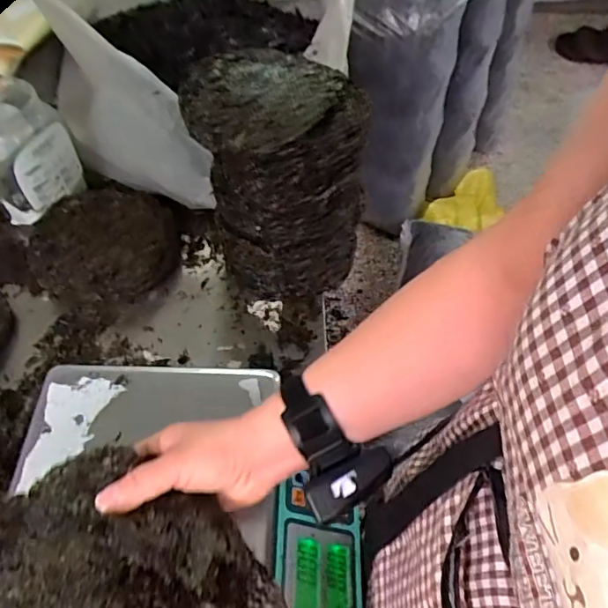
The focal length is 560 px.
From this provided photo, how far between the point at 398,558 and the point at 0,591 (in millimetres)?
273

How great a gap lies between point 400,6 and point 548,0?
1.630 m

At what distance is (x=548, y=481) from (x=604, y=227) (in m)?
0.096

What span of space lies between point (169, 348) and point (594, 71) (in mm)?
2292

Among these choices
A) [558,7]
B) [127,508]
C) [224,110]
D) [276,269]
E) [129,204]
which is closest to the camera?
[127,508]

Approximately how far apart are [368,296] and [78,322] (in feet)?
3.212

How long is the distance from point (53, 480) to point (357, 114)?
502mm

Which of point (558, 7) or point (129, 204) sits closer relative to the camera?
point (129, 204)

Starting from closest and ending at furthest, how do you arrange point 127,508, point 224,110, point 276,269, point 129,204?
point 127,508
point 224,110
point 276,269
point 129,204

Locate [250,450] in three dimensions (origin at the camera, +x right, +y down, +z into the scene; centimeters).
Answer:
(-4.0, 10.9, 41.2)

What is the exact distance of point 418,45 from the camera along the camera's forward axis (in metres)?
1.178

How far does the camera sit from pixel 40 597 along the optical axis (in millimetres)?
361

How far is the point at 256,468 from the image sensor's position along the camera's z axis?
16.43 inches

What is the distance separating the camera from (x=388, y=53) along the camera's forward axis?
1181 millimetres

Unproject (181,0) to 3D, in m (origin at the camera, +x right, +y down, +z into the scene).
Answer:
(-0.257, -0.635, 1.160)

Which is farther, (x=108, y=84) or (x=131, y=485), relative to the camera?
(x=108, y=84)

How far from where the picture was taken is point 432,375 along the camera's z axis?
395 mm

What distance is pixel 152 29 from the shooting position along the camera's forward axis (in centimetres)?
107.6

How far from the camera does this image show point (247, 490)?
42.2cm

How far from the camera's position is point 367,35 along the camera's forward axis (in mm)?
1179

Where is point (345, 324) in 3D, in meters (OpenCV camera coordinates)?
(0.119, 0.059, 1.584)

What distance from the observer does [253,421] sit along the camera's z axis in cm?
41.9
